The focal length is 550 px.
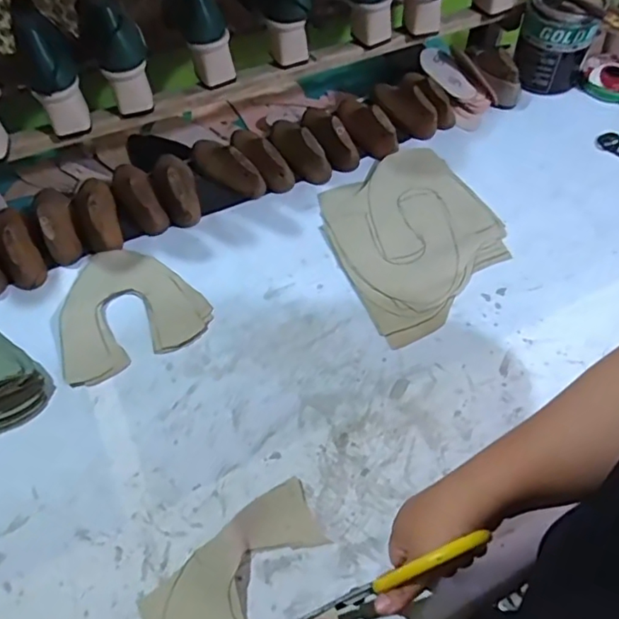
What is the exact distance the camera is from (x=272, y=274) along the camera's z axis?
71.7cm

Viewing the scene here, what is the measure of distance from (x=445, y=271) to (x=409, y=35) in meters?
0.375

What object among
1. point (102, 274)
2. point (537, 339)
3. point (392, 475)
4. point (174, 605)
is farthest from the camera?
point (102, 274)

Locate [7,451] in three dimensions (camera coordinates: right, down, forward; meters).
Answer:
(-0.320, 0.150, 0.601)

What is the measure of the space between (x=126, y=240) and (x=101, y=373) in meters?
0.198

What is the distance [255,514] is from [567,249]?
0.511 metres

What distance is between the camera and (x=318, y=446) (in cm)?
59.3

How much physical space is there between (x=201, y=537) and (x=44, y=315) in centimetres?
34.1

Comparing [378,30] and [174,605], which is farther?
[378,30]

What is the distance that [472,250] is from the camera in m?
0.708

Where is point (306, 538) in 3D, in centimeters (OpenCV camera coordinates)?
(-0.2, 22.3, 54.5)

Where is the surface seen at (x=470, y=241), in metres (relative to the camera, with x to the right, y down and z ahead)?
(0.211, -0.089, 0.717)

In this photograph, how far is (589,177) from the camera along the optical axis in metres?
0.780

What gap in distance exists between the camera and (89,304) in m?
0.699

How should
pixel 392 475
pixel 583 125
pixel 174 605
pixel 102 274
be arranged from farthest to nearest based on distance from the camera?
pixel 583 125 > pixel 102 274 > pixel 392 475 > pixel 174 605

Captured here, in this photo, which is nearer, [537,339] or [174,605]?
[174,605]

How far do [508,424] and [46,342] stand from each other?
0.543 meters

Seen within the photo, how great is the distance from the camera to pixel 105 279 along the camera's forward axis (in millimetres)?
714

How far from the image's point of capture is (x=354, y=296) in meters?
0.692

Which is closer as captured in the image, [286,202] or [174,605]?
[174,605]

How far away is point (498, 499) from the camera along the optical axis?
0.427m

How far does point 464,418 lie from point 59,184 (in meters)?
0.814

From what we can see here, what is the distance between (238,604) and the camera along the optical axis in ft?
1.687
